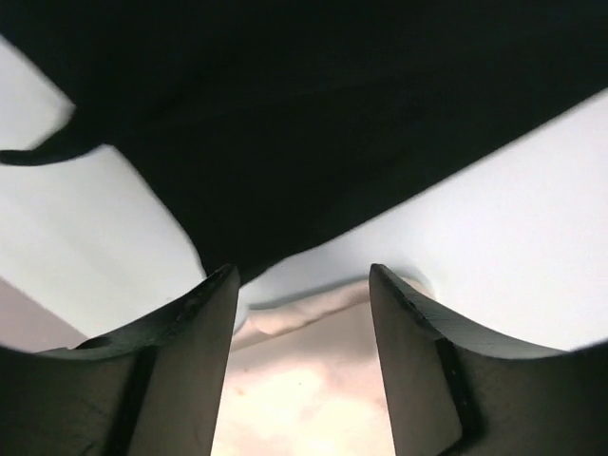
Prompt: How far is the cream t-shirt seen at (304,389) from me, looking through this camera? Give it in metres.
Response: About 0.221 metres from the camera.

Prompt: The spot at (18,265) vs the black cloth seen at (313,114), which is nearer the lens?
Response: It's the black cloth seen at (313,114).

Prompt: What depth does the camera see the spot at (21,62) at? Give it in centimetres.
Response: Close to 16.7 centimetres.

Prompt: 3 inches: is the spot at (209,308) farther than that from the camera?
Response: Yes.

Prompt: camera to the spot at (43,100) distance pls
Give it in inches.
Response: About 6.9 inches.

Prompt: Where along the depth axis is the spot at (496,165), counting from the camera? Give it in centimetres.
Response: The depth is 14.7 centimetres.

